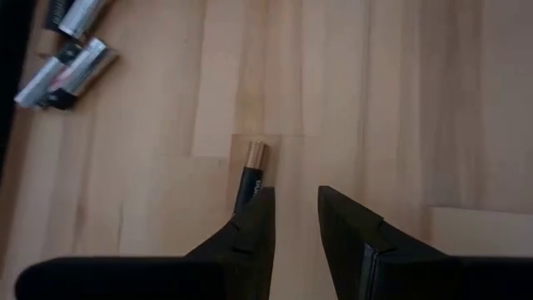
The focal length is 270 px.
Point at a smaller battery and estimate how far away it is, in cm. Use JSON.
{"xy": [28, 98], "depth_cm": 16.2}
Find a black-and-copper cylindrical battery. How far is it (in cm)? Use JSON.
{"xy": [252, 171], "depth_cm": 13.1}
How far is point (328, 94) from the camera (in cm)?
13.5
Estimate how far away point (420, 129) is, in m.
0.124
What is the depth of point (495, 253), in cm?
11.1
